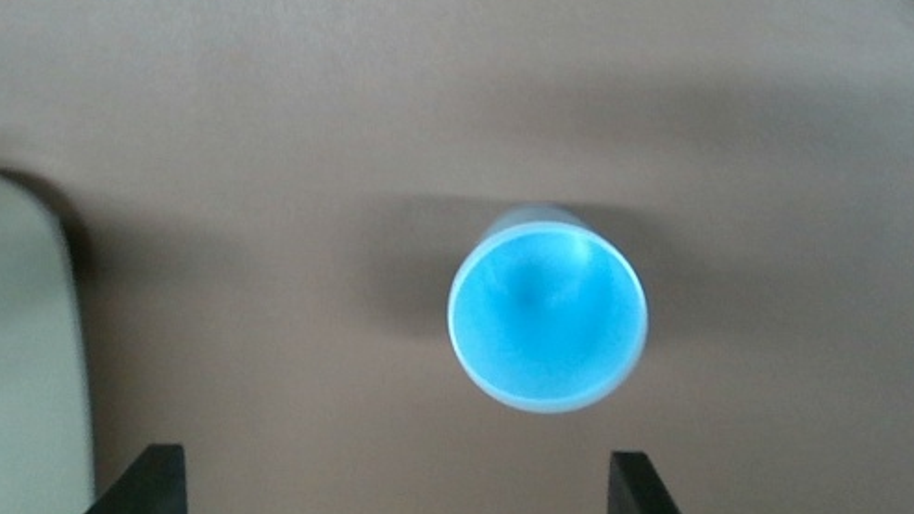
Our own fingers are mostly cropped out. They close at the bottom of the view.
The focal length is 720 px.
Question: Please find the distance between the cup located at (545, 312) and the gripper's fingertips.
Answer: 20.7 cm.

